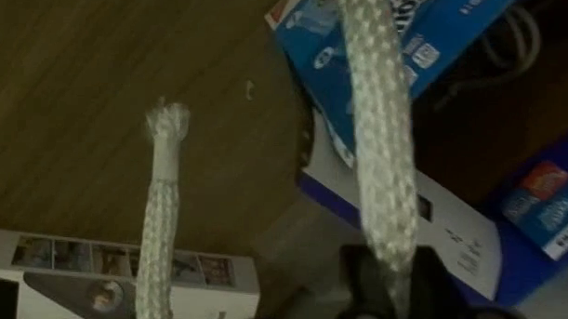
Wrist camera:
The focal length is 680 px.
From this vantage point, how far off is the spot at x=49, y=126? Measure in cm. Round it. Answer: 55 centimeters.
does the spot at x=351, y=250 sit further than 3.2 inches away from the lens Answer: Yes.
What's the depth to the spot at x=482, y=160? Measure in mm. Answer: 515 millimeters.
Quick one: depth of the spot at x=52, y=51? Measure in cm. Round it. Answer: 52 centimeters.
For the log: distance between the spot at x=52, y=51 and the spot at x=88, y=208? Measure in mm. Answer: 142 millimeters.
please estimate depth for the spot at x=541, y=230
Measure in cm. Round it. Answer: 41 centimeters.
